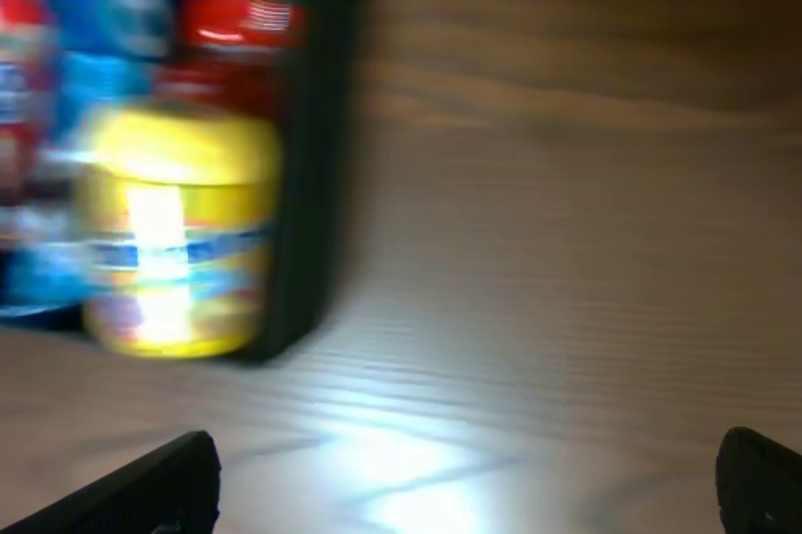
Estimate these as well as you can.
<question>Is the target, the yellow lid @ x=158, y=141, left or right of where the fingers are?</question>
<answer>Left.</answer>
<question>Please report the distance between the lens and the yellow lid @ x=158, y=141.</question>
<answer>176 mm.</answer>
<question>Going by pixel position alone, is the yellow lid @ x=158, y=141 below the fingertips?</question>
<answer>No.</answer>
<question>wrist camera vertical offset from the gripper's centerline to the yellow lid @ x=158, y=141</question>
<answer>42 mm up.</answer>
